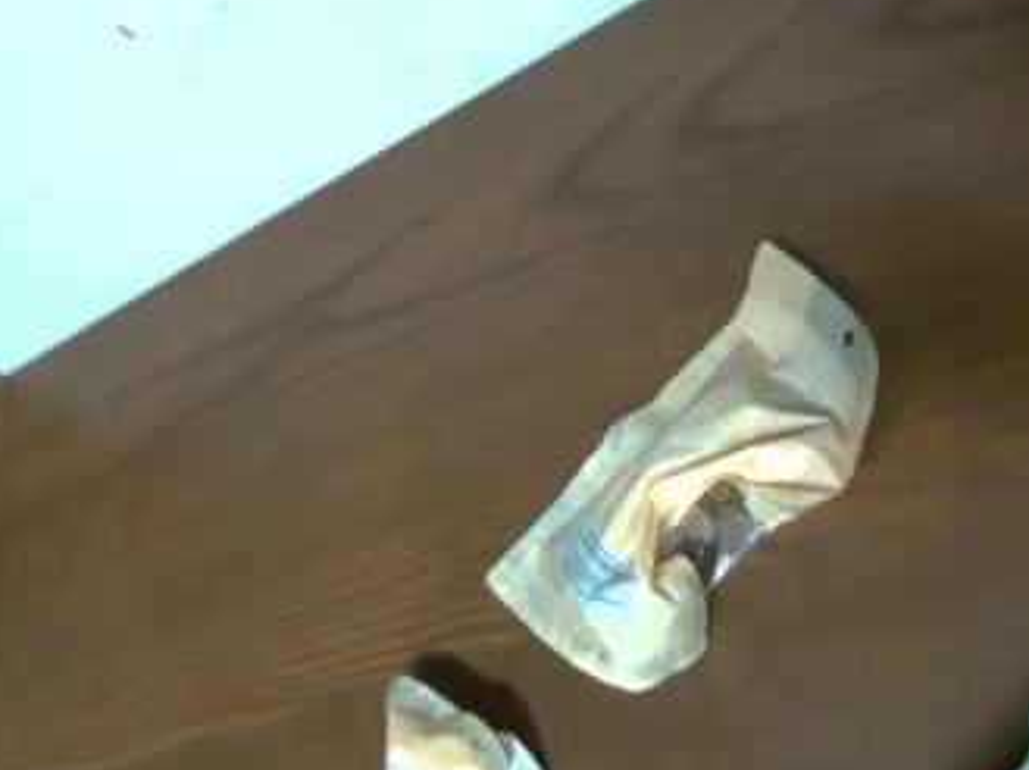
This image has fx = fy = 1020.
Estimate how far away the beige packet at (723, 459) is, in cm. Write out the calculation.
Actual size ≈ 20.5 cm
Endpoints: (563, 653), (849, 308)
Size in the image = √((849 − 563)² + (653 − 308)²) = 448 px
Depth = focal length × actual size ÷ size in the image = 1020 × 20.5 ÷ 448 = 46.7 cm
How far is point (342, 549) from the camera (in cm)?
61.4
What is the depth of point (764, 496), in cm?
44.6
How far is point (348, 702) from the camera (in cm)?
58.3
